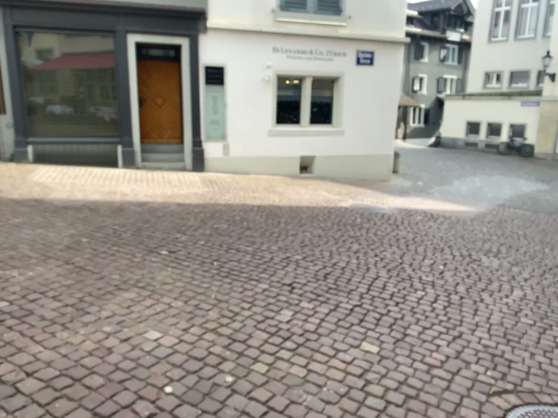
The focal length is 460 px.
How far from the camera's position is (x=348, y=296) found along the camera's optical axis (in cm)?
377

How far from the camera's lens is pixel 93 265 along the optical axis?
3861 millimetres

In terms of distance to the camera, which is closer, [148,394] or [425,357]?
[148,394]

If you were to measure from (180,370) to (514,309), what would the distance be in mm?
2885

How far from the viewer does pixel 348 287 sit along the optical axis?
13.0ft

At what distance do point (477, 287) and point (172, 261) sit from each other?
2872 millimetres

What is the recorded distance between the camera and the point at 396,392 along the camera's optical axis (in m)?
2.45

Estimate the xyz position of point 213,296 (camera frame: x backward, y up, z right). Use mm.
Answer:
(-3439, -655, -458)

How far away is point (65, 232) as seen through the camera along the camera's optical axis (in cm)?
484

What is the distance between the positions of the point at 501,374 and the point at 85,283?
2908 mm

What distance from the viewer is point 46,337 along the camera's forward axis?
2559mm

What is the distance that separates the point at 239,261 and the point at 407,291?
5.11 feet

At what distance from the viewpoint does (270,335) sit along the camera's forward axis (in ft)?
9.56

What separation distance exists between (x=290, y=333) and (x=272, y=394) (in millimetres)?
705

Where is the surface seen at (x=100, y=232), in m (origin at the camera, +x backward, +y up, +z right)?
(-4.93, -0.26, -1.88)

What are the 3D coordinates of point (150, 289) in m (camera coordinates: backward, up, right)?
(-3.44, -0.61, -0.93)

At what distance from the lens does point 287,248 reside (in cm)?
496

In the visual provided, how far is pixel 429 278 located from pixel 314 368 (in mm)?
2295

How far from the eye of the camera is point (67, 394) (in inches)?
82.8
